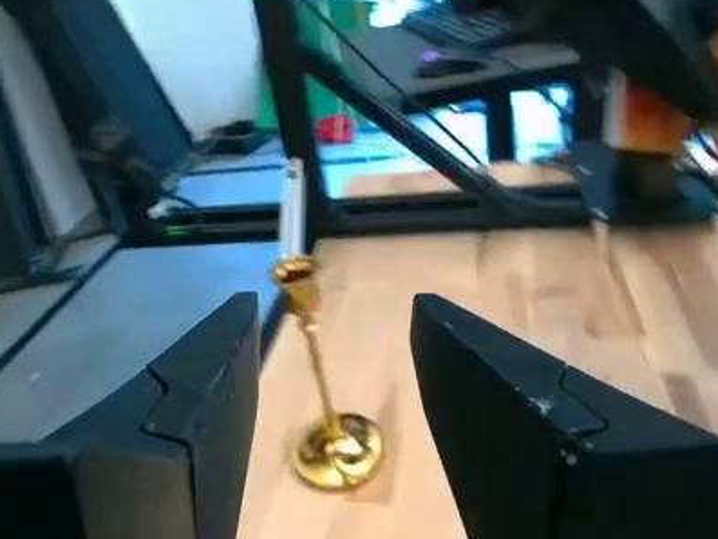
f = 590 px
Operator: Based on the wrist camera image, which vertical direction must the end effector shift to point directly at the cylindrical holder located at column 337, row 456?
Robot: The gripper should go down.
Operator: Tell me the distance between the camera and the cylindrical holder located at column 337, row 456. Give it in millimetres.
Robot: 412 mm.
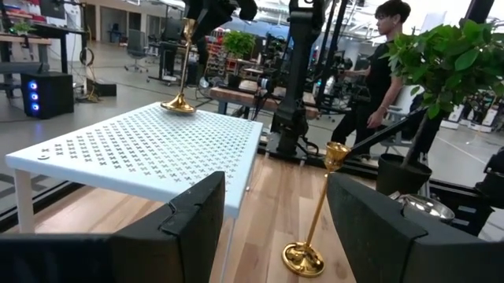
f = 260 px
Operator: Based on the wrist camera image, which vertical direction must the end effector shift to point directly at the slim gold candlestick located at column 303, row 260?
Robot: The gripper should go down.
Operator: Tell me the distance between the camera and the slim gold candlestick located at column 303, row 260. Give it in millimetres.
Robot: 386 mm.
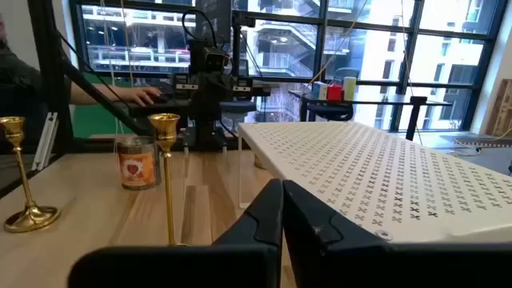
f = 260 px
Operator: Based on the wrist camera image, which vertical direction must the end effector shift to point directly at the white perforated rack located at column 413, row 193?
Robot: The gripper should go down.
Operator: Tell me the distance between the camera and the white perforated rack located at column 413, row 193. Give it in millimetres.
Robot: 215 mm.
